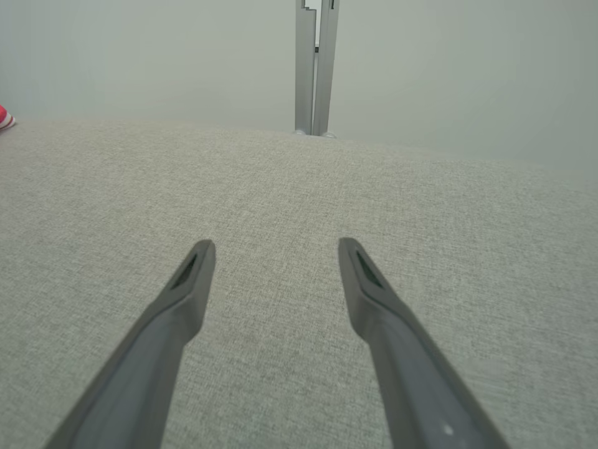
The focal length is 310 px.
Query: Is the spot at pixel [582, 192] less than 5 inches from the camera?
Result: No.
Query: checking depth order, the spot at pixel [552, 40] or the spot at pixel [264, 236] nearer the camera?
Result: The spot at pixel [264, 236].
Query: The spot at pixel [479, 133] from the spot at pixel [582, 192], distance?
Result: 15.2 inches.
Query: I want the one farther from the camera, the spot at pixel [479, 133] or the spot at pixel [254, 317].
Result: The spot at pixel [479, 133].
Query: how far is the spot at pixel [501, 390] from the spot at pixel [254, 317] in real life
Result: 4.5 inches.
